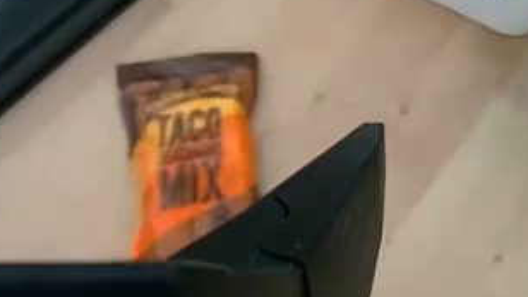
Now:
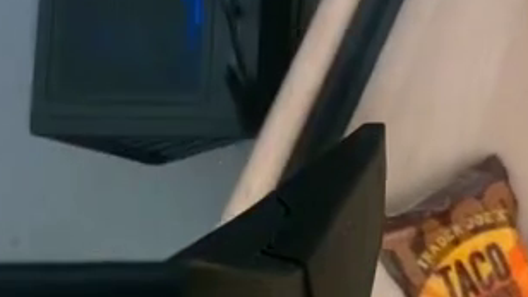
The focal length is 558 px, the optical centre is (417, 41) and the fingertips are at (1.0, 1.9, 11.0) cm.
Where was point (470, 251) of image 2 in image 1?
[194, 108]
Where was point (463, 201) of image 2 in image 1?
[209, 74]
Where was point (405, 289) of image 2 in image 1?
[130, 129]
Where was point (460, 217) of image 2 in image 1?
[200, 83]
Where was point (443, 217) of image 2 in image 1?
[187, 82]
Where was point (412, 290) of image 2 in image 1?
[135, 132]
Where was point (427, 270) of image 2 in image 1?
[151, 114]
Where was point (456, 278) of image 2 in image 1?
[171, 125]
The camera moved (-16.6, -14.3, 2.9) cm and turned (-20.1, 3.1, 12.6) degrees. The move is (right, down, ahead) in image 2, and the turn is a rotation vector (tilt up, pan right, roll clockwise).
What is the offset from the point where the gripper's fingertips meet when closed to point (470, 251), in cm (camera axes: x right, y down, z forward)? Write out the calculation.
Same point in image 1: (194, 108)
Lens distortion: small
With the camera's turn undone = (194, 108) rotated by (20.1, -3.1, -12.6) degrees = (156, -37)
Parallax in x = 156 - 470 = -314 px
Pixels from centre = 156 - 417 = -261 px
Depth = (focal length · move right - pixels from centre · move ahead) / parallax = (558 · (-16.6) - (-261) · 2.9) / (-314) = (-9262.8 - (-756.9)) / (-314) = -8505.9 / (-314) = 27.1 cm
Right of the camera = (x - centre x) · depth / focal length = (470 - 417) · 27.1 / 558 = 2.6 cm
Down from the camera = (y - centre y) · depth / focal length = (251 - 41) · 27.1 / 558 = 10.2 cm
From the fingertips = (right, down, depth) - fingertips = (2.6, 10.2, 27.1) - (1.0, 1.9, 11.0) = (1.6, 8.3, 16.1) cm
Between the fingers? no
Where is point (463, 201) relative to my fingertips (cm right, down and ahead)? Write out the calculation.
Same point in image 1: (209, 74)
Lens distortion: small
With the camera's turn undone = (209, 74) rotated by (20.1, -3.1, -12.6) degrees = (158, -75)
Parallax in x = 158 - 463 = -305 px
Pixels from centre = 158 - 417 = -259 px
Depth = (focal length · move right - pixels from centre · move ahead) / parallax = (558 · (-16.6) - (-259) · 2.9) / (-305) = (-9262.8 - (-751.1)) / (-305) = -8511.7 / (-305) = 27.9 cm
Right of the camera = (x - centre x) · depth / focal length = (463 - 417) · 27.9 / 558 = 2.3 cm
Down from the camera = (y - centre y) · depth / focal length = (201 - 41) · 27.9 / 558 = 8.0 cm
From the fingertips = (right, down, depth) - fingertips = (2.3, 8.0, 27.9) - (1.0, 1.9, 11.0) = (1.3, 6.1, 16.9) cm
Between the fingers? no
